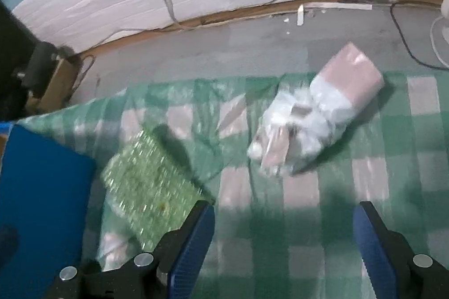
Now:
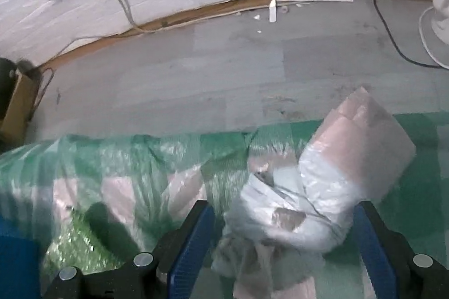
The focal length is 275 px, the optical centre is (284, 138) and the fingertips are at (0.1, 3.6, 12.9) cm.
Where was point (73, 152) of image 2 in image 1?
[144, 90]
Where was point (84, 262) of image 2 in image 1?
[143, 164]
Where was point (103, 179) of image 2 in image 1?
[168, 108]
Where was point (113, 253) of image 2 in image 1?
[170, 155]
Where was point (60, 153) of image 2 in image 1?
[129, 93]
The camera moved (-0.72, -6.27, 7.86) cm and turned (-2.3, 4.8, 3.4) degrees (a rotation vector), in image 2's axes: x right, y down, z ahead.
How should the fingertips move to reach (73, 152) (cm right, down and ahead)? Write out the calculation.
In image 1: (144, 90)
Lens distortion: too large to triangulate
Estimated depth ≈ 17.3 cm
Right of the camera ≈ -17.0 cm
Down from the camera ≈ 1.2 cm
Offset = (right, down, depth) - fingertips = (-17.0, 1.2, 17.3) - (0.1, 3.6, 12.9) = (-17.1, -2.4, 4.4) cm
Between the fingers? no
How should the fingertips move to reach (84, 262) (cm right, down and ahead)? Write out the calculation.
In image 1: (143, 164)
Lens distortion: too large to triangulate
Estimated depth ≈ 13.9 cm
Right of the camera ≈ -13.9 cm
Down from the camera ≈ 8.7 cm
Offset = (right, down, depth) - fingertips = (-13.9, 8.7, 13.9) - (0.1, 3.6, 12.9) = (-14.0, 5.1, 1.0) cm
Between the fingers? no
